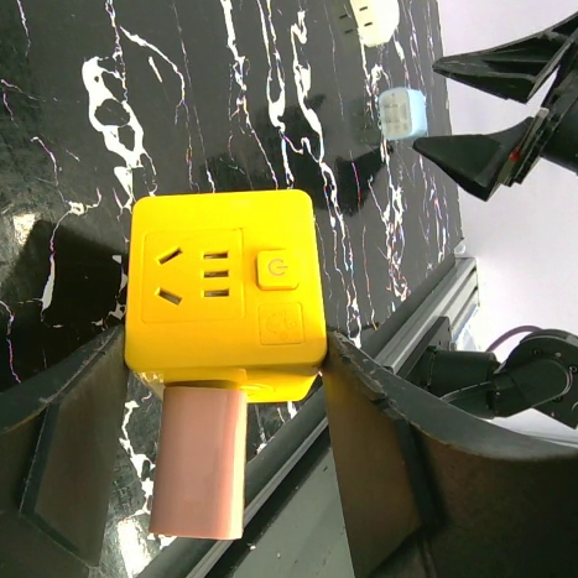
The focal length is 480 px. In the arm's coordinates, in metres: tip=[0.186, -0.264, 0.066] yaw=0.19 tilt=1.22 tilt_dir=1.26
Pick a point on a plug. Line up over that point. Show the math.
Plug: pixel (224, 323)
Where the gripper would land: (227, 348)
Error right in the image ≈ -0.010 m
Error up in the image ≈ 0.007 m
Image right, in the arm's axes = (cos(yaw), sin(yaw)) = (cos(0.19), sin(0.19)) = (0.982, 0.189)
Image up, in the arm's axes = (-sin(yaw), cos(yaw)) = (-0.189, 0.982)
Move = error right × image right + error up × image up = -0.010 × (0.982, 0.189) + 0.007 × (-0.189, 0.982) = (-0.011, 0.005) m
Goal = tip + move = (0.186, -0.264) + (-0.011, 0.005) = (0.175, -0.259) m
Length of the move = √((-0.011)² + 0.005²) = 0.012 m
Lined up to begin with (within 0.02 m)? 0.012 < 0.02, so yes
